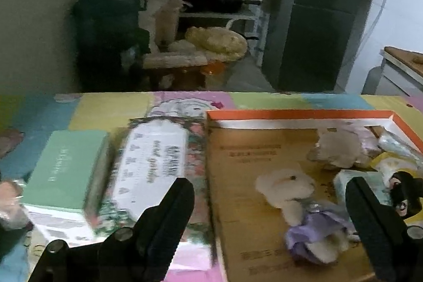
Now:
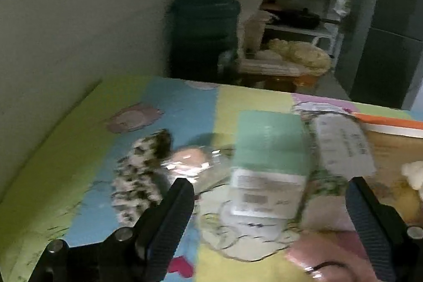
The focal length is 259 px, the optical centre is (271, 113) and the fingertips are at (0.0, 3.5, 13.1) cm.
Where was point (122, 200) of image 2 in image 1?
out of view
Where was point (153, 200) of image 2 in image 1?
out of view
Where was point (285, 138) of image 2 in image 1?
[76, 163]
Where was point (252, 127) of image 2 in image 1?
[53, 152]
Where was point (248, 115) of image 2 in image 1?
[57, 137]
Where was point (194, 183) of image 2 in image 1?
[12, 217]
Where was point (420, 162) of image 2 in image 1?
[283, 172]
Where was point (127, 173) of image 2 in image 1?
out of view
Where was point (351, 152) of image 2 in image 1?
[154, 174]
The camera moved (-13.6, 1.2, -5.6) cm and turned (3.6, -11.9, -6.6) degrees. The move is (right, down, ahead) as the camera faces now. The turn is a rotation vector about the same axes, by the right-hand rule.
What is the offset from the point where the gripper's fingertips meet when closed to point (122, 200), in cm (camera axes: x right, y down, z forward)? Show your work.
Match in image 1: out of view, so can't triangulate
Depth: about 18.7 cm
Right of the camera: about -12.8 cm
Down from the camera: about 7.5 cm
From the fingertips = (right, down, depth) - fingertips = (-12.8, 7.5, 18.7) - (0.0, 3.5, 13.1) = (-12.8, 4.0, 5.6) cm
Between the fingers? no
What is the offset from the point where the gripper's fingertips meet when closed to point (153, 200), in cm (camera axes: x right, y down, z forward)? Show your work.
Match in image 1: out of view, so can't triangulate
Depth: about 18.9 cm
Right of the camera: about -9.7 cm
Down from the camera: about 7.2 cm
From the fingertips = (right, down, depth) - fingertips = (-9.7, 7.2, 18.9) - (0.0, 3.5, 13.1) = (-9.7, 3.7, 5.8) cm
Between the fingers? no
